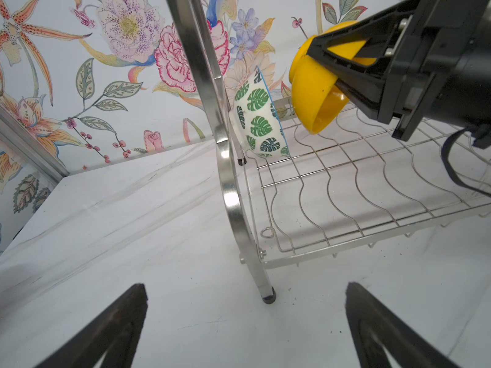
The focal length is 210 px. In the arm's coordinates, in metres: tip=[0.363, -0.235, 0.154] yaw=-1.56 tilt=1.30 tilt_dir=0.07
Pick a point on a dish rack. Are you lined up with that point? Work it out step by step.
Dish rack: pixel (289, 208)
Spot straight below the gripper: (279, 360)
Gap right in the image ≈ 0.036 m
Gap up in the image ≈ 0.160 m
Image right, in the arm's axes = (cos(yaw), sin(yaw)) = (cos(-1.56), sin(-1.56)) = (0.011, -1.000)
Image up, in the arm's axes = (-sin(yaw), cos(yaw)) = (1.000, 0.011)
Move = gap right × image right + gap up × image up = 0.036 × (0.011, -1.000) + 0.160 × (1.000, 0.011) = (0.160, -0.034) m
Goal = tip + move = (0.363, -0.235) + (0.160, -0.034) = (0.523, -0.269) m
Distance to move = √(0.160² + (-0.034)²) = 0.164 m
Lined up (within 0.02 m)? 0.164 ≥ 0.02, so no
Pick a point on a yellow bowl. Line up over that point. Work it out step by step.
Yellow bowl: pixel (319, 100)
Spot straight below the gripper: (279, 360)
Gap right in the image ≈ 0.074 m
Gap up in the image ≈ 0.152 m
Image right, in the arm's axes = (cos(yaw), sin(yaw)) = (cos(-1.56), sin(-1.56)) = (0.011, -1.000)
Image up, in the arm's axes = (-sin(yaw), cos(yaw)) = (1.000, 0.011)
Move = gap right × image right + gap up × image up = 0.074 × (0.011, -1.000) + 0.152 × (1.000, 0.011) = (0.153, -0.072) m
Goal = tip + move = (0.363, -0.235) + (0.153, -0.072) = (0.516, -0.307) m
Distance to move = √(0.153² + (-0.072)²) = 0.169 m
Lined up before moving (within 0.02 m)? 0.169 ≥ 0.02, so no
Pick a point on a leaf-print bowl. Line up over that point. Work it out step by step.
Leaf-print bowl: pixel (254, 115)
Spot straight below the gripper: (279, 360)
Gap right in the image ≈ 0.010 m (measured parallel to the ground, though from here the point appears left of the landing spot)
Gap up in the image ≈ 0.188 m
Image right, in the arm's axes = (cos(yaw), sin(yaw)) = (cos(-1.56), sin(-1.56)) = (0.011, -1.000)
Image up, in the arm's axes = (-sin(yaw), cos(yaw)) = (1.000, 0.011)
Move = gap right × image right + gap up × image up = 0.010 × (0.011, -1.000) + 0.188 × (1.000, 0.011) = (0.188, -0.008) m
Goal = tip + move = (0.363, -0.235) + (0.188, -0.008) = (0.551, -0.243) m
Distance to move = √(0.188² + (-0.008)²) = 0.188 m
Lined up before moving (within 0.02 m)? 0.188 ≥ 0.02, so no
